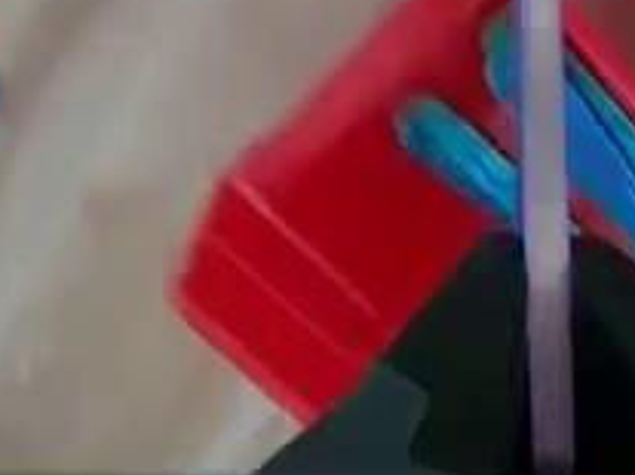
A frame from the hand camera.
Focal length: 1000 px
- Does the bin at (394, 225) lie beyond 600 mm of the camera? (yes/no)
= No
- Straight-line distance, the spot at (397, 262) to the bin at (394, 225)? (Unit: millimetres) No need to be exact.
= 11
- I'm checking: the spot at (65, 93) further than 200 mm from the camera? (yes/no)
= Yes
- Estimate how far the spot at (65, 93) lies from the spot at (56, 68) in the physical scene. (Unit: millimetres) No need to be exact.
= 8
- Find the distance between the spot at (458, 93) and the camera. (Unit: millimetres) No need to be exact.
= 279
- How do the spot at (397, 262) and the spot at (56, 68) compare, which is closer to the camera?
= spot at (397, 262)
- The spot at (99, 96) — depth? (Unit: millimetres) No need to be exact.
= 321
